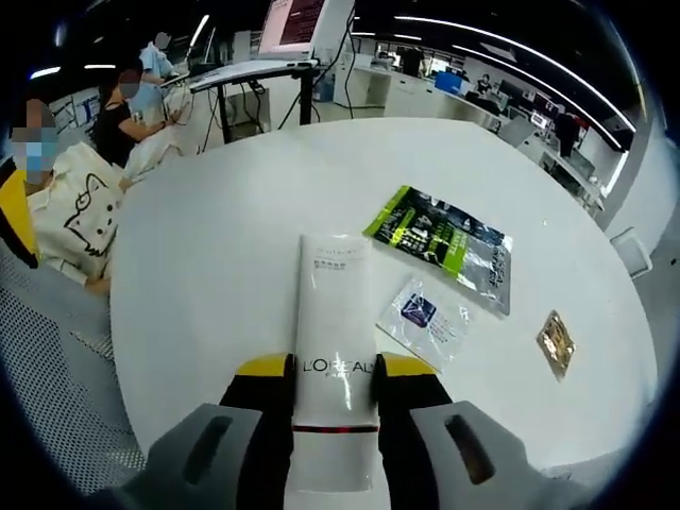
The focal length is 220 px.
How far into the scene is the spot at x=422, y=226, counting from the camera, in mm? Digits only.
218
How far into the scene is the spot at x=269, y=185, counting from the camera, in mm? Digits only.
248
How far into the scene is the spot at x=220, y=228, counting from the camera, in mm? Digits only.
198
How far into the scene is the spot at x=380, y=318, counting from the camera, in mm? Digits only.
155
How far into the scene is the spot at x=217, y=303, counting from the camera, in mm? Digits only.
150
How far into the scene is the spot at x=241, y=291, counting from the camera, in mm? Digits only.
159
